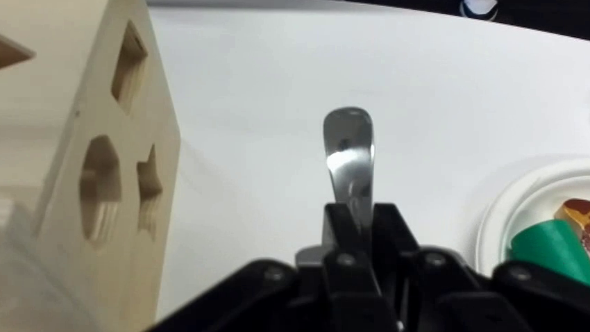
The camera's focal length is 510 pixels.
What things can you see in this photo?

There is a wooden box with shaped holes, a shiny metal utensil in a black gripper, and a white dish holding a green object and a brownish one, all on a white table.

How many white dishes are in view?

There is one white dish, partly in view at the right edge.

Kindly provide the distance between the point at x=349, y=146 and the surface at x=148, y=233. Give it in m. Digits only.

0.111

What depth does the camera see the surface at x=164, y=169 at in m? Digits only.

0.261

Which sits in front relative to the camera, the surface at x=205, y=19 or the point at x=349, y=146?

point at x=349, y=146

need distance the surface at x=395, y=324 to the surface at x=164, y=169
Give it in m. Digits only.

0.189

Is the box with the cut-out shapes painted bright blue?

No, the box is a pale, natural wood colour.

